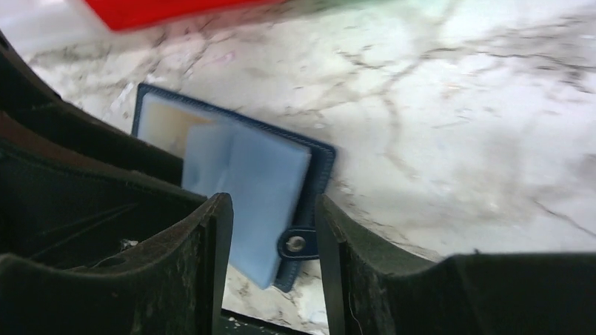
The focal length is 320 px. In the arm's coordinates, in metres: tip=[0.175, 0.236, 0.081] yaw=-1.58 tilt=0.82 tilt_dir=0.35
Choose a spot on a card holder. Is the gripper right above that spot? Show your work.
Card holder: pixel (191, 128)
Where the gripper would land: (301, 183)
Gap right in the image ≈ -0.080 m
Gap up in the image ≈ 0.032 m
Image right, in the arm's axes = (cos(yaw), sin(yaw)) = (cos(-1.58), sin(-1.58)) = (-0.009, -1.000)
Image up, in the arm's axes = (-sin(yaw), cos(yaw)) = (1.000, -0.009)
Move = gap right · image right + gap up · image up = -0.080 · (-0.009, -1.000) + 0.032 · (1.000, -0.009) = (0.033, 0.080) m
New position = tip + move = (0.175, 0.236) + (0.033, 0.080) = (0.208, 0.316) m
Distance to move = √(0.033² + 0.080²) = 0.087 m
Lined up (within 0.02 m)? 0.087 ≥ 0.02, so no
